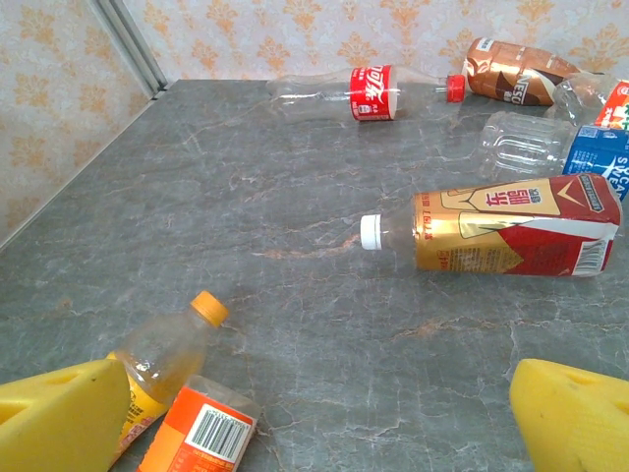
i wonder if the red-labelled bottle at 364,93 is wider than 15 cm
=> No.
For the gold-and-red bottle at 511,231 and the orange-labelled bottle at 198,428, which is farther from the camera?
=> The gold-and-red bottle.
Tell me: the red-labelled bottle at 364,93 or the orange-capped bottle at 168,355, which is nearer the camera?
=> The orange-capped bottle.
